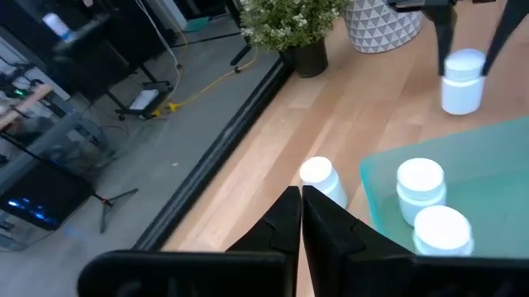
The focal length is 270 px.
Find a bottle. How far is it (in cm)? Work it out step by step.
Position in the image: (464, 81)
Edge pixels: (460, 114), (464, 50)
Apparent size = √((464 − 460)² + (114 − 50)²) = 64 px
Physical size ≈ 7.5 cm
Depth = focal length × physical size ÷ apparent size = 270 × 7.5 ÷ 64 = 31.6 cm
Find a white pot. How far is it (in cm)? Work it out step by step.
Position in the image: (381, 29)
Edge pixels: (346, 26), (420, 26)
Apparent size = 420 − 346 = 74 px
Physical size ≈ 12.7 cm
Depth = focal length × physical size ÷ apparent size = 270 × 12.7 ÷ 74 = 46.3 cm
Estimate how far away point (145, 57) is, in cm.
368.2
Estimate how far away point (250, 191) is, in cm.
39.9
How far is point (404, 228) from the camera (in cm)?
27.2
